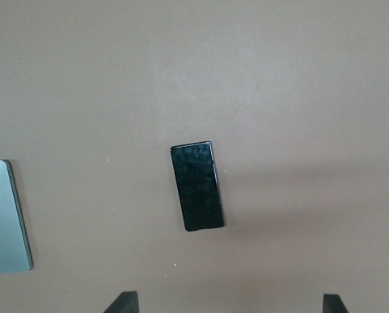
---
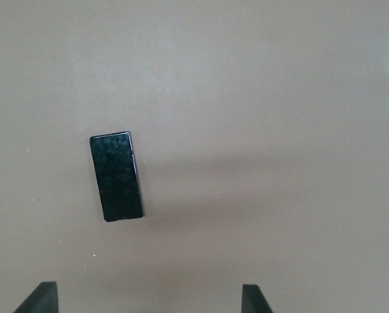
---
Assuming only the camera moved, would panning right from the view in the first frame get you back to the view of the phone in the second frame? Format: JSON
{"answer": "yes"}
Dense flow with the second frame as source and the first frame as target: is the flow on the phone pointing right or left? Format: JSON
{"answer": "right"}
